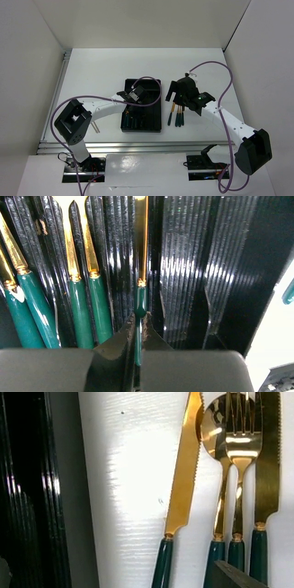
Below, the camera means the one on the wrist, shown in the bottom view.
Prompt: What distance lies between the loose utensils @ (241, 435) and the tips of the gripper? I need it in mm.
Response: 148

